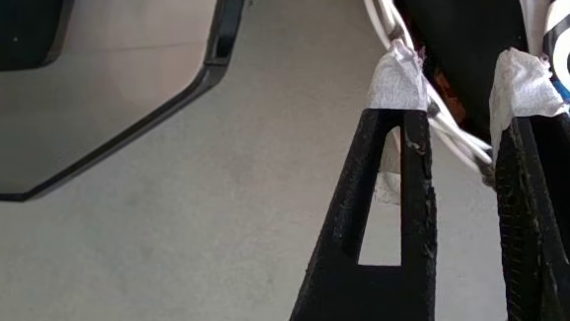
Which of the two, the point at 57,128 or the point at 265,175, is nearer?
the point at 57,128

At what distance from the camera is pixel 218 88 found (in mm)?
702

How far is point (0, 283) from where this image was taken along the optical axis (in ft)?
2.50

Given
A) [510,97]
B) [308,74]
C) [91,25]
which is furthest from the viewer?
[308,74]

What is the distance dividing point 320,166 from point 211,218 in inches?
5.05

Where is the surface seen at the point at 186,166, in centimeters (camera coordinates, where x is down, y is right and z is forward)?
(0.4, -10.0, 71.6)

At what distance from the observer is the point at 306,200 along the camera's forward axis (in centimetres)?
70.4

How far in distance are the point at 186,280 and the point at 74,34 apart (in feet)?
1.16

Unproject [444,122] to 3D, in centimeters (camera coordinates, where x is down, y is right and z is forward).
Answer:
(-1.9, 8.2, 32.1)

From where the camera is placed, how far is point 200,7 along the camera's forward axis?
431 mm

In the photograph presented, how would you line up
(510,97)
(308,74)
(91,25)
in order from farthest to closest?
(308,74)
(91,25)
(510,97)

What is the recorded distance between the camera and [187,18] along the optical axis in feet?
1.42

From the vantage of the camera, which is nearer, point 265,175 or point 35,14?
point 35,14

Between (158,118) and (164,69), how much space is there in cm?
3.4

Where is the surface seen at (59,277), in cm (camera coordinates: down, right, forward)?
(11.9, -23.2, 75.0)

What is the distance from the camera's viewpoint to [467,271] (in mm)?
685

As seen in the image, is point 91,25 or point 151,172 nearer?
point 91,25

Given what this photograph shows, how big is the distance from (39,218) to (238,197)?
0.21 meters

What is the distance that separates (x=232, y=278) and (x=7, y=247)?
0.24m

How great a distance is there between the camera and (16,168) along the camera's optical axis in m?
0.47

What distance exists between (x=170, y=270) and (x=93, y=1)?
362 millimetres

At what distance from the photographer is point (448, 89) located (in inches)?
14.21

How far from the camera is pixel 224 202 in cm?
71.4
